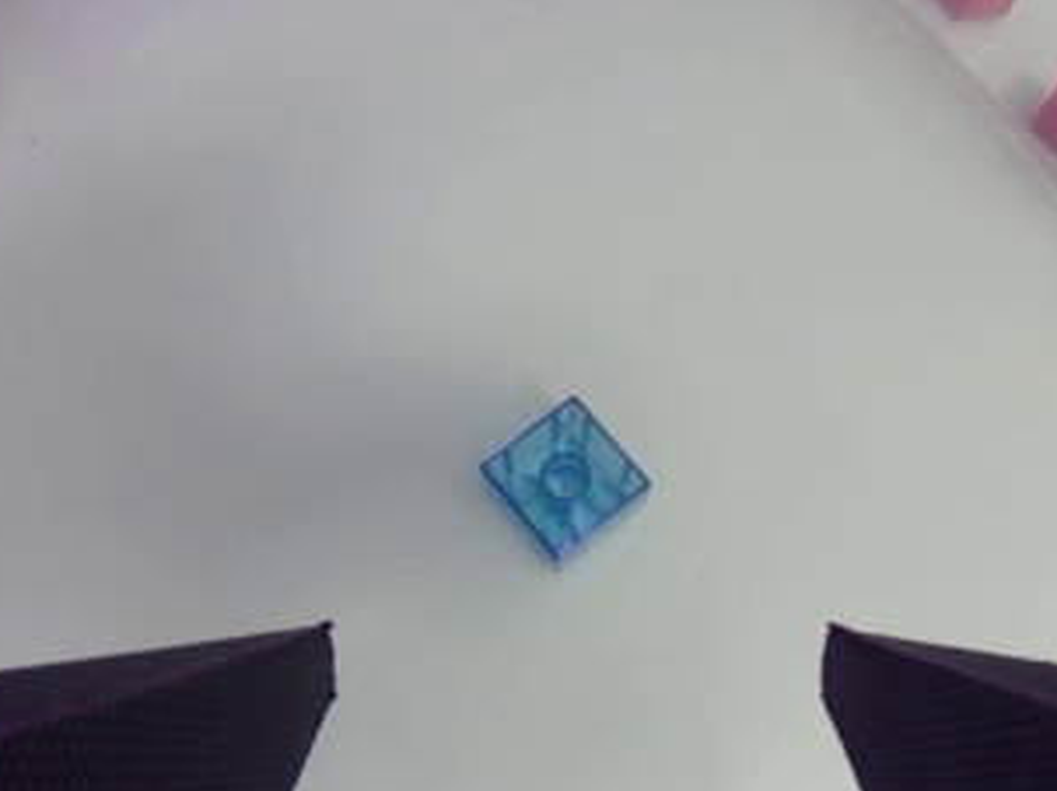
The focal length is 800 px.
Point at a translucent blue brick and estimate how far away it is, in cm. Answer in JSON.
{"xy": [568, 481], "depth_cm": 20.7}
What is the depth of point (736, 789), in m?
0.198
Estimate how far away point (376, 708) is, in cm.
20.2
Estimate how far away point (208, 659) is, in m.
0.075
